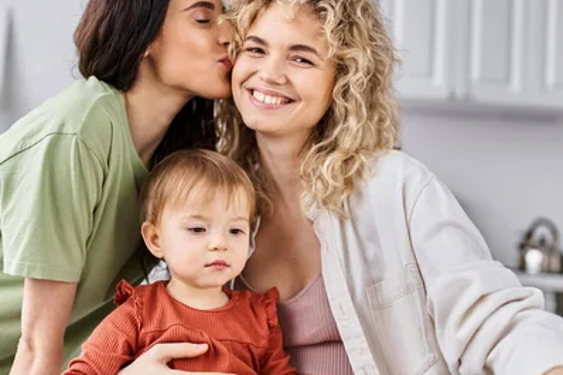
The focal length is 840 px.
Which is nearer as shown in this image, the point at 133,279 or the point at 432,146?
the point at 133,279

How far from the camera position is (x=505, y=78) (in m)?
3.67

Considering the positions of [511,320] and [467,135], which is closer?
[511,320]

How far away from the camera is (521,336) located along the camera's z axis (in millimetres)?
1090

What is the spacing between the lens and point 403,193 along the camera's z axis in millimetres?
1390

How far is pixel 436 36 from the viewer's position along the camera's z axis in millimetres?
3618

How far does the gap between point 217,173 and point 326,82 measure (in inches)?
12.0

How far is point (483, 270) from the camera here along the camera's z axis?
122 centimetres

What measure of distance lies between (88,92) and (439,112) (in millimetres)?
2830

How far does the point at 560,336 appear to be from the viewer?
3.50ft

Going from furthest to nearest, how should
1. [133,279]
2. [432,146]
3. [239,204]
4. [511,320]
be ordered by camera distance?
[432,146] > [133,279] > [239,204] > [511,320]

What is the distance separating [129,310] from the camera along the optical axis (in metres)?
1.29

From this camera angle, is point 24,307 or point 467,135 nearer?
point 24,307

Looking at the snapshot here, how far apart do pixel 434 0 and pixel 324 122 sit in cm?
221

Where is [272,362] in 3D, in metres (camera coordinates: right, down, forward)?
(-0.01, 0.28, 1.34)

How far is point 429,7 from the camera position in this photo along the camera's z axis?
3.60 meters

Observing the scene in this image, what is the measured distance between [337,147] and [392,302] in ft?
0.97

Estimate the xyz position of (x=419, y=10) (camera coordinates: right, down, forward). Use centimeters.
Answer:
(59, -76, 358)

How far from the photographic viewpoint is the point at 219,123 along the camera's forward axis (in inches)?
68.0

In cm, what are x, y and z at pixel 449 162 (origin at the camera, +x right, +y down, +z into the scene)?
(81, -12, 405)

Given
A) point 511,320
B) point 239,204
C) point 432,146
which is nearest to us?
point 511,320

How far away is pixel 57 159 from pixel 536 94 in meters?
2.82

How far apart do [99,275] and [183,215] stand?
0.24 metres
